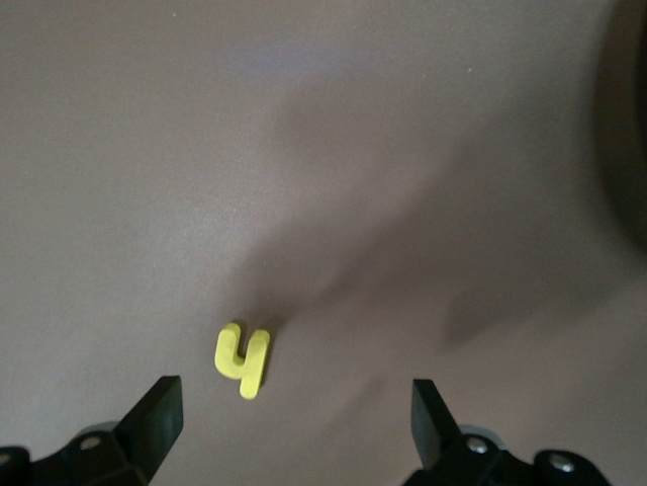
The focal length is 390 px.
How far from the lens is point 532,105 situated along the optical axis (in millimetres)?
160

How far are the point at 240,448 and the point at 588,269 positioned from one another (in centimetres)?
19.2

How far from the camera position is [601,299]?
0.176 m

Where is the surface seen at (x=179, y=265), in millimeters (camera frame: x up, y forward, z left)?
(-10, 185, 69)

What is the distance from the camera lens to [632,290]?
17.5 centimetres

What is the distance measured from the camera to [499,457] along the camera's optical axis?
3.94 inches

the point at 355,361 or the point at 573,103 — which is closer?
the point at 573,103

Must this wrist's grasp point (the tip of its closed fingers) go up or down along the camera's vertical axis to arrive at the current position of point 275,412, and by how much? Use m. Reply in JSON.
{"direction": "down", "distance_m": 0.026}

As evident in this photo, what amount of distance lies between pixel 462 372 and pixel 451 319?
0.092 ft

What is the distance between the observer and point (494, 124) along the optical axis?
0.533ft

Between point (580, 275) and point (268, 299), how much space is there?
143mm

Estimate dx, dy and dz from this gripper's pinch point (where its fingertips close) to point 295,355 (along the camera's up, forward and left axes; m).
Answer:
(0.005, 0.028, 0.004)

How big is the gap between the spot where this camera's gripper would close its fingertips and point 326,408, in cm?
4.2

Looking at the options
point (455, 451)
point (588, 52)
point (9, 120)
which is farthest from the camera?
point (9, 120)

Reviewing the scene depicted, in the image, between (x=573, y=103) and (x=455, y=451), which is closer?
(x=455, y=451)

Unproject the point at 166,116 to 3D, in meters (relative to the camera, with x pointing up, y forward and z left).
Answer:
(0.056, 0.170, 0.070)

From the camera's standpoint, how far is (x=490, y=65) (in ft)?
0.518

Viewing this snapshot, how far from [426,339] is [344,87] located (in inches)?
4.72

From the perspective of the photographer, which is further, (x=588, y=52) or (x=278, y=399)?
(x=278, y=399)

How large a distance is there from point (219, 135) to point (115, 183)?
0.054 m

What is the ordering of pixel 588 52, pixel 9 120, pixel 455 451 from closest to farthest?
pixel 455 451
pixel 588 52
pixel 9 120

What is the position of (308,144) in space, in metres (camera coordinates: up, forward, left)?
(0.043, 0.169, 0.007)

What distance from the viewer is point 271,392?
0.197 m

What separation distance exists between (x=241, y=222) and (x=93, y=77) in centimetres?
8.9

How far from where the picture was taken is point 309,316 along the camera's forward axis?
0.187 metres

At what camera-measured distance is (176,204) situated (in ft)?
0.585

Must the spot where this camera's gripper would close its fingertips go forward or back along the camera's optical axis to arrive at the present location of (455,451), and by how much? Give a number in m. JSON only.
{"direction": "back", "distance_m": 0.062}
